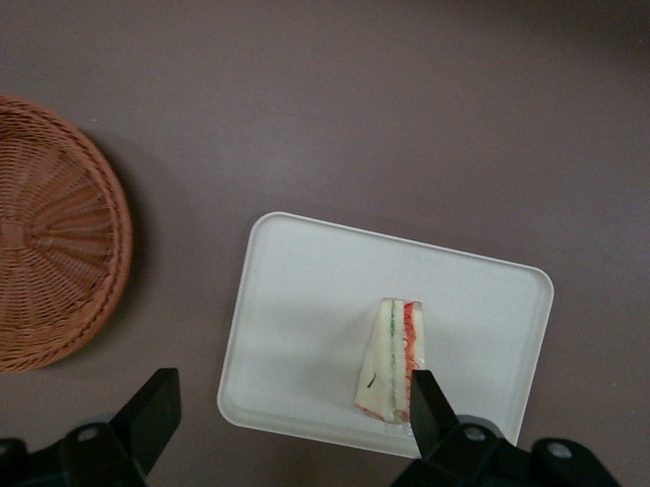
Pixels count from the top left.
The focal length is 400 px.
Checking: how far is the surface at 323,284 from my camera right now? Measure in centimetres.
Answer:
47.7 cm
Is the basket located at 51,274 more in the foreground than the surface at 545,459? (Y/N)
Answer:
N
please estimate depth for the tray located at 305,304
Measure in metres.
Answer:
0.478 m
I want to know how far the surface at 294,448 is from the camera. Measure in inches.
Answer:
19.2 in
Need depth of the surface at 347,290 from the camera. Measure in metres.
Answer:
0.479 m
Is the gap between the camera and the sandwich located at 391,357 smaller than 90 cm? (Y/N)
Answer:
Y
